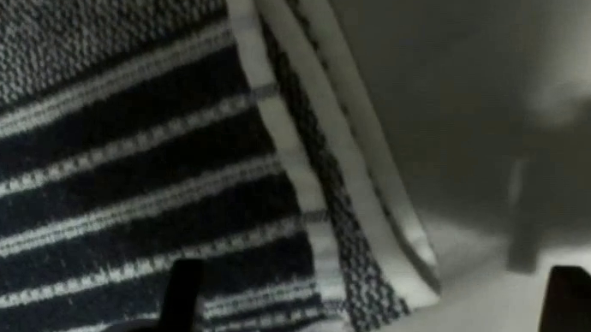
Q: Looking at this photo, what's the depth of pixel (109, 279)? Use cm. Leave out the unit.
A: 20.8
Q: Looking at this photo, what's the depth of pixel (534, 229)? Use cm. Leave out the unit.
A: 18.5
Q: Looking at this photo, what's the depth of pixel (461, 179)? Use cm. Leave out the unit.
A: 18.6
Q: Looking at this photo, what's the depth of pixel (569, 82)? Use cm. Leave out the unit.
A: 17.2
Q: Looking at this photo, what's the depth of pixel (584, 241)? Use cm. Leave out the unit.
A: 18.3
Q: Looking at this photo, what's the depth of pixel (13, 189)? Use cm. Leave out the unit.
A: 21.0
